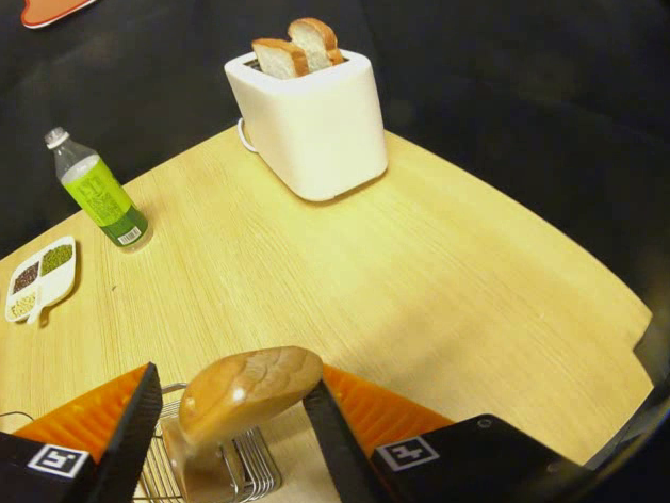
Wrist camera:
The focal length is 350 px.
For the point at (389, 415) versus the wooden table seen at (444, 275), closer to the camera is the point at (389, 415).
In this image, the depth of the white toaster seen at (312, 120) is roughly 30.7 centimetres.
Of the green bottle seen at (99, 192) and the point at (100, 117), the more remote from the camera is the point at (100, 117).
Along the viewing axis, the point at (407, 130) lies beyond the point at (211, 131) by 18.2 centimetres.
The segment joining the green bottle seen at (99, 192) and the white toaster seen at (312, 120) has a length of 27.5 centimetres.
The z-distance from the camera to the point at (179, 217) is 44.4 centimetres.
